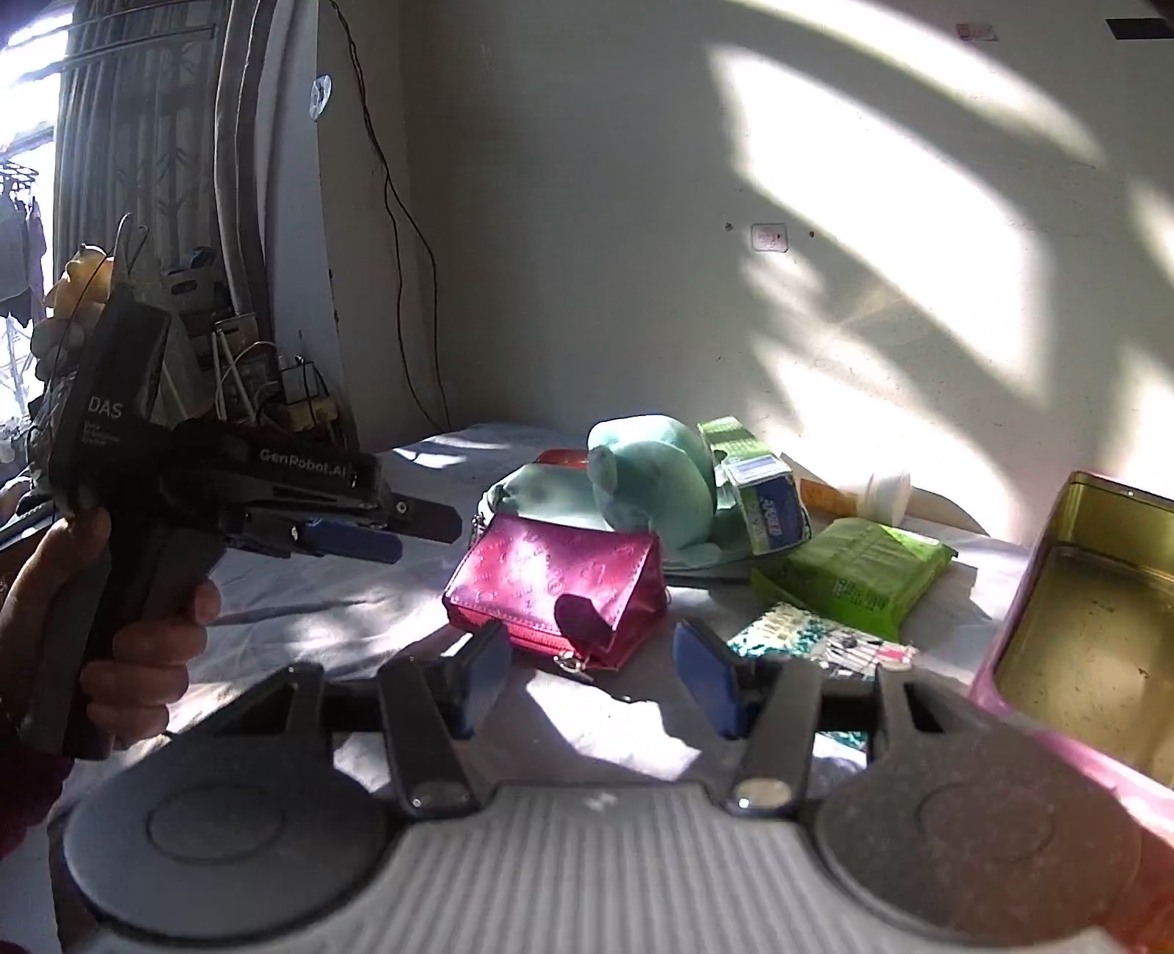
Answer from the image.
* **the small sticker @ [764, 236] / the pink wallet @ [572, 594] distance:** 331mm
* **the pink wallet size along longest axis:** 110mm
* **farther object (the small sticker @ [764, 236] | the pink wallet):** the small sticker
